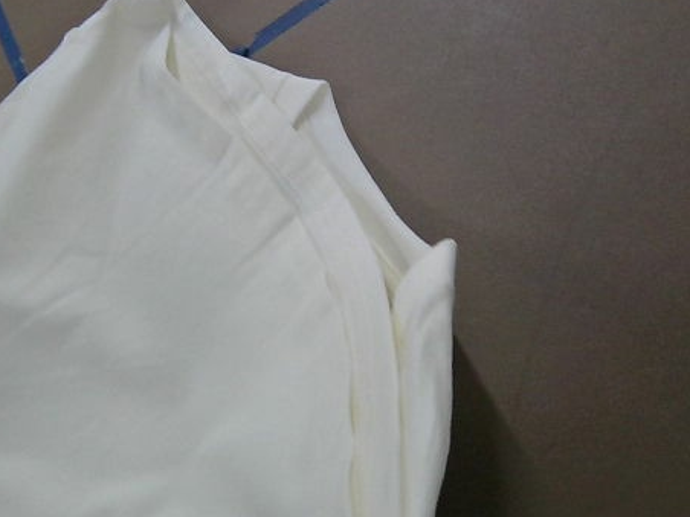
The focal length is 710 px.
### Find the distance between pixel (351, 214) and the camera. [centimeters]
about 32.4 cm

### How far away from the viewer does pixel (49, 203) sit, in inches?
about 15.0 in

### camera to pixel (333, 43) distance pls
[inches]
about 14.6 in

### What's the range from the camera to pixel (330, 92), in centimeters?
about 36.1 cm

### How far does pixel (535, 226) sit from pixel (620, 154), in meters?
about 0.049 m

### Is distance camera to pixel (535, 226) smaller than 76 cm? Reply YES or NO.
YES

